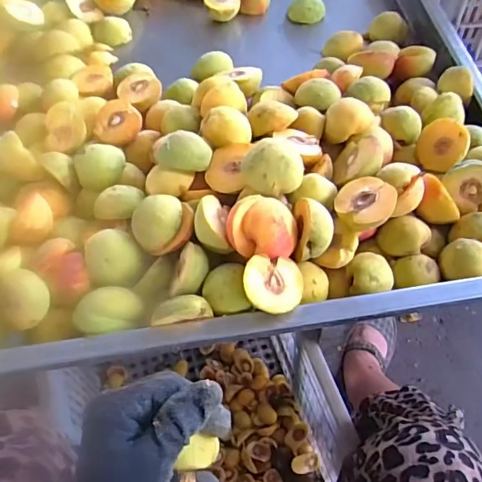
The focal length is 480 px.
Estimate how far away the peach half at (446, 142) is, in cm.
58.4
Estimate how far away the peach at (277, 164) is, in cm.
50.4
